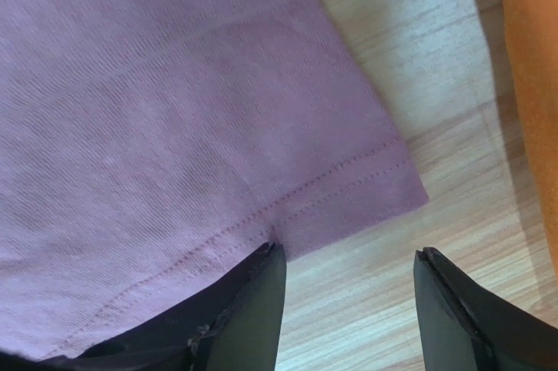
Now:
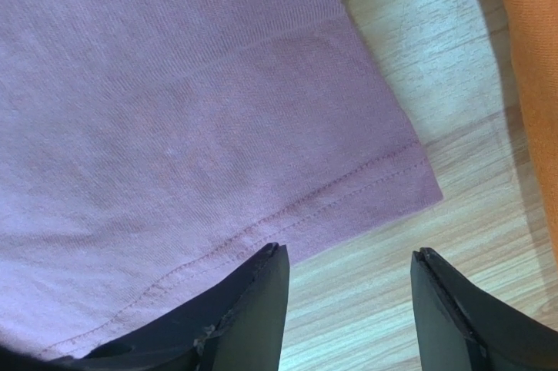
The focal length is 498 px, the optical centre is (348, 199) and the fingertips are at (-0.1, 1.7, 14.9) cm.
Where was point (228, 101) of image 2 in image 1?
[176, 99]
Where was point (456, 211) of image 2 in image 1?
[442, 211]
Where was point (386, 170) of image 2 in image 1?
[364, 170]
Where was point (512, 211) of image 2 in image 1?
[504, 208]
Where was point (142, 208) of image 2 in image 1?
[82, 226]
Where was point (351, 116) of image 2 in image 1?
[322, 112]
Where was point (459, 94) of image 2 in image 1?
[444, 82]
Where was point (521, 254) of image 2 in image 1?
[513, 253]
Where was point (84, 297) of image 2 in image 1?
[24, 326]
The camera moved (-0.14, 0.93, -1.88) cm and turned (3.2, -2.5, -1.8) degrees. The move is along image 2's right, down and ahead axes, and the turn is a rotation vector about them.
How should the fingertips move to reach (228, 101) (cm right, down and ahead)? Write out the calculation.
Same point in image 1: (176, 99)
Lens distortion: small
With the camera's turn undone = (176, 99) rotated by (-3.2, 2.5, 1.8) degrees = (204, 124)
Parallax in x = 204 - 228 = -24 px
Pixels from centre = 204 - 348 = -144 px
Depth = (focal length * move right - pixels from centre * move ahead) / parallax = (498 * (-0.14) - (-144) * (-1.88)) / (-24) = (-69.72 - 270.72) / (-24) = -340.44 / (-24) = 14.2 cm
Right of the camera = (x - centre x) * depth / focal length = (228 - 348) * 14.2 / 498 = -3.4 cm
Down from the camera = (y - centre y) * depth / focal length = (101 - 199) * 14.2 / 498 = -2.8 cm
Offset = (right, down, depth) - fingertips = (-3.4, -2.8, 14.2) - (-0.1, 1.7, 14.9) = (-3.3, -4.5, -0.7) cm
Would the fingertips close on that exact spot? no
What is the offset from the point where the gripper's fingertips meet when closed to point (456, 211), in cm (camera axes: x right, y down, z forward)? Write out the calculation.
Same point in image 1: (442, 211)
Lens distortion: small
With the camera's turn undone = (442, 211) rotated by (-3.2, 2.5, 1.8) degrees = (464, 242)
Parallax in y = 242 - 211 = 31 px
Pixels from centre = 242 - 199 = 43 px
Depth = (focal length * move down - pixels from centre * move ahead) / parallax = (498 * 0.93 - 43 * (-1.88)) / 31 = (463.14 - (-80.84)) / 31 = 543.98 / 31 = 17.5 cm
Right of the camera = (x - centre x) * depth / focal length = (456 - 348) * 17.5 / 498 = 3.8 cm
Down from the camera = (y - centre y) * depth / focal length = (211 - 199) * 17.5 / 498 = 0.4 cm
Offset = (right, down, depth) - fingertips = (3.8, 0.4, 17.5) - (-0.1, 1.7, 14.9) = (3.9, -1.3, 2.6) cm
Would the fingertips close on that exact spot? no
